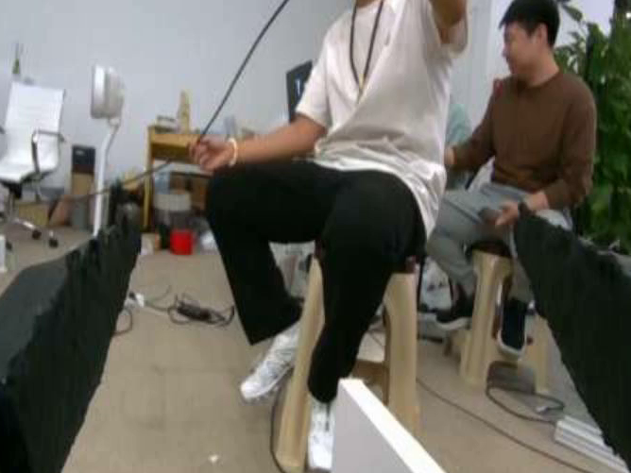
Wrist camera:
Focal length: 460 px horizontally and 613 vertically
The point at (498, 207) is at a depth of 213 cm.
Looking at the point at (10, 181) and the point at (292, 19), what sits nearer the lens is the point at (10, 181).
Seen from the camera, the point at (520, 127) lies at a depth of 213 cm.
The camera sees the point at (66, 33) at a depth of 452 cm.
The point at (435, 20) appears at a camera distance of 111 cm.
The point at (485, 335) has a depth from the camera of 205 cm.
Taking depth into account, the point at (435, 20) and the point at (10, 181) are 299 cm apart.
